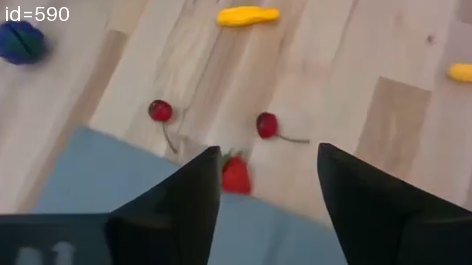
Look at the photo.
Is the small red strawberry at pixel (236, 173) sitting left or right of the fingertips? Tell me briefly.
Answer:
My answer: left.
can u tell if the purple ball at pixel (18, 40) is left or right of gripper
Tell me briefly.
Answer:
Hmm, left.
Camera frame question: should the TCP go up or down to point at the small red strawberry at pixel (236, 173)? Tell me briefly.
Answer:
That's a move down.
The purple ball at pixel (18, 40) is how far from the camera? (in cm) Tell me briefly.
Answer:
Somewhere near 30.4 centimeters.
